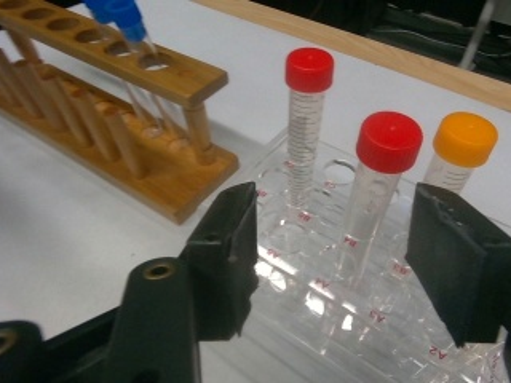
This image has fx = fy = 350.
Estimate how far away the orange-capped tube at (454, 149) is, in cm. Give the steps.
True span ≈ 2.0 cm
Opposite edges: (433, 142), (486, 160)
Span in the image = √((486 − 433)² + (160 − 142)²) = 56 px
Depth = focal length × true span ÷ span in the image = 350 × 2.0 ÷ 56 = 12.5 cm
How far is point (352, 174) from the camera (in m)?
0.18
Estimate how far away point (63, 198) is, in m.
0.25
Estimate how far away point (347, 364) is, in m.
0.18
